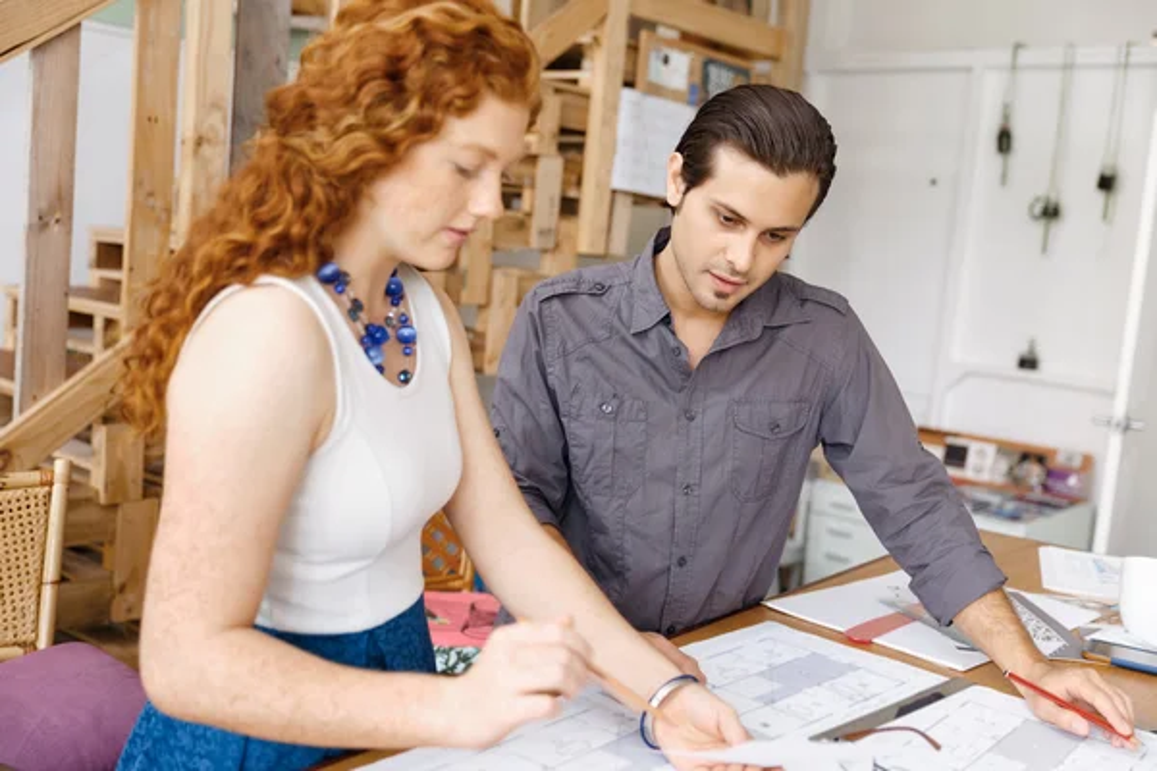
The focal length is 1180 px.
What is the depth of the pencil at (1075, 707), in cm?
142.5
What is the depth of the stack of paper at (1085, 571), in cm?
222.3
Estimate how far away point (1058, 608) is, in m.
1.981
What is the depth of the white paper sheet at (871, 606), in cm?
181.9
